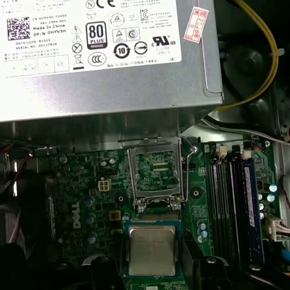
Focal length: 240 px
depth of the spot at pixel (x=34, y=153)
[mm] 241
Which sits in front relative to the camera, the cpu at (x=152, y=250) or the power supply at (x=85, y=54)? power supply
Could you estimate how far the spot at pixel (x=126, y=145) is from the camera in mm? 244
